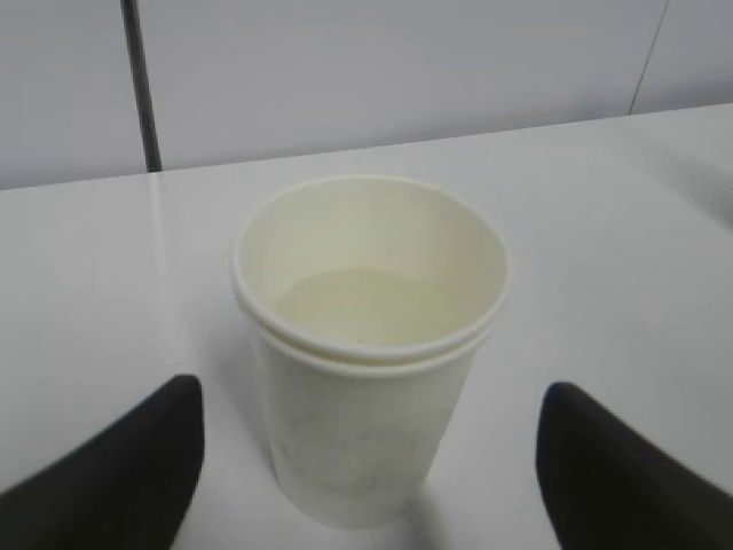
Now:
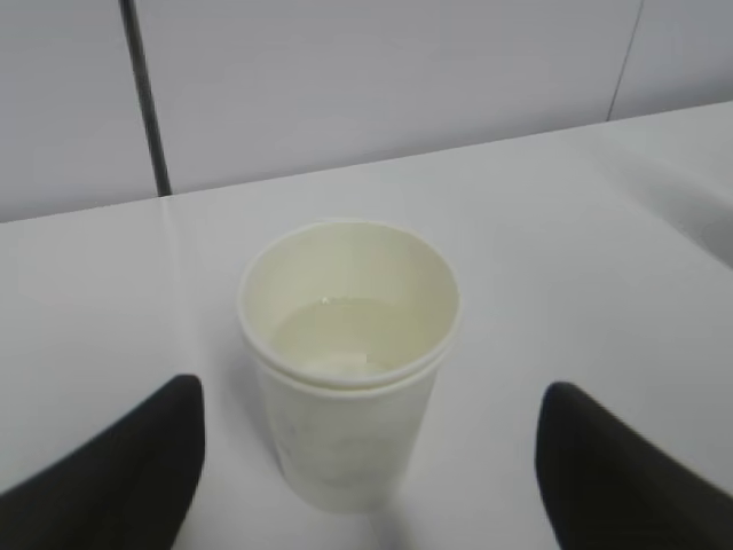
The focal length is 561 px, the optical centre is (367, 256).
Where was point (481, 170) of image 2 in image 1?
[497, 158]
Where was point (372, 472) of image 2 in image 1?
[390, 476]
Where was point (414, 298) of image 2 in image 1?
[439, 272]
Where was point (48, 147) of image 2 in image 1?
[26, 112]
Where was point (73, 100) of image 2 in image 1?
[56, 60]
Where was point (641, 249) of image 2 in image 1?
[676, 242]
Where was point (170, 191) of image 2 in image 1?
[160, 167]
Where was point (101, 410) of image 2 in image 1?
[66, 400]
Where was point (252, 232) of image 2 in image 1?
[249, 212]
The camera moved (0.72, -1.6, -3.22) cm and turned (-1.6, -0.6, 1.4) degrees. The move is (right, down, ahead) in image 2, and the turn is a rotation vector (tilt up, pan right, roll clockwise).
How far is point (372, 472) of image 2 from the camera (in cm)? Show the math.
Same point in image 1: (390, 476)
Lens distortion: small
With the camera's turn undone = (390, 476) rotated by (1.6, 0.6, -1.4) degrees = (401, 458)
Parallax in x = 401 - 372 = 29 px
Pixels from centre = 401 - 367 = 34 px
Depth = (focal length · move right - pixels from centre · move ahead) / parallax = (561 · 0.72 - 34 · (-3.22)) / 29 = (403.92 - (-109.48)) / 29 = 513.4 / 29 = 17.7 cm
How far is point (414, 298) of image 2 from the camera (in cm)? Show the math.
Same point in image 1: (439, 272)
Lens distortion: small
With the camera's turn undone = (439, 272) rotated by (1.6, 0.6, -1.4) degrees = (445, 255)
Parallax in y = 255 - 298 = -43 px
Pixels from centre = 255 - 256 = -1 px
Depth = (focal length · move down - pixels from centre · move ahead) / parallax = (561 · (-1.6) - (-1) · (-3.22)) / (-43) = (-897.6 - 3.22) / (-43) = -900.82 / (-43) = 20.9 cm
